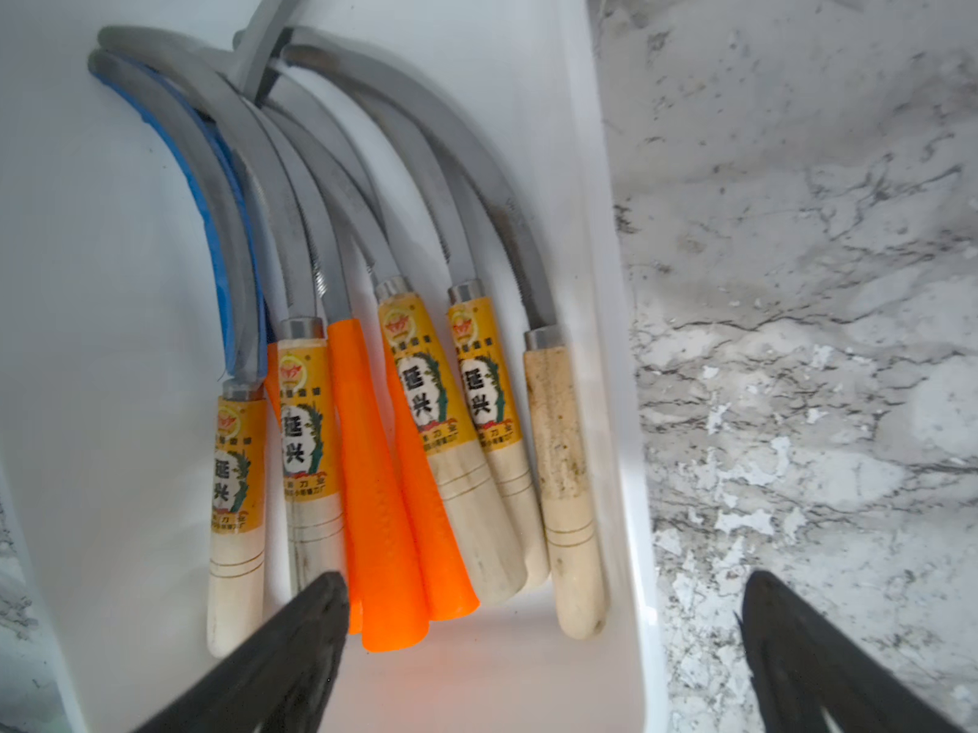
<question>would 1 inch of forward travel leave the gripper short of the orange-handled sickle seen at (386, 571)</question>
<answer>yes</answer>
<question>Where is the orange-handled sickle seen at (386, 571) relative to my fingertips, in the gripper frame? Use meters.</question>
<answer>left: 0.069 meters, down: 0.076 meters, forward: 0.066 meters</answer>
